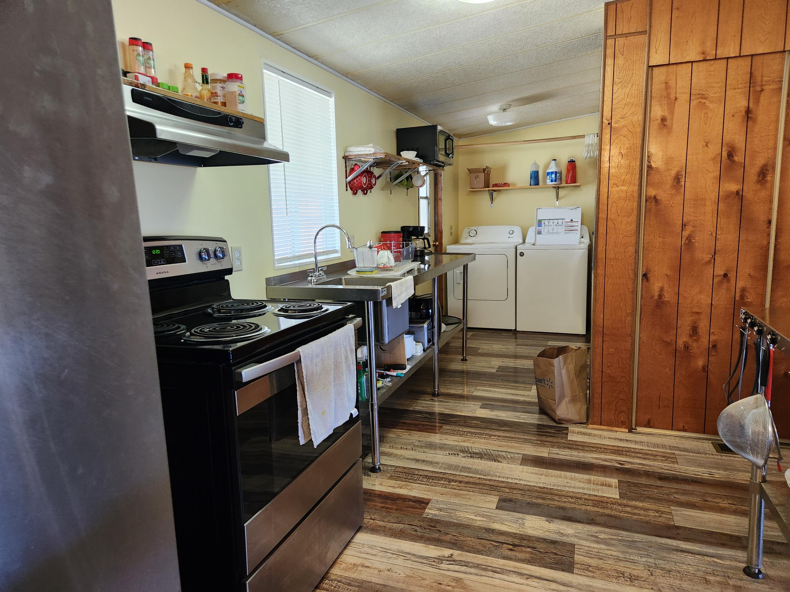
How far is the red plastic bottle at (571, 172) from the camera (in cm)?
597.4
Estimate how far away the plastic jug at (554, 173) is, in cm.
603.7
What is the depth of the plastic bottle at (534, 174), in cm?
593.0
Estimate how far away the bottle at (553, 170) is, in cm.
603.7
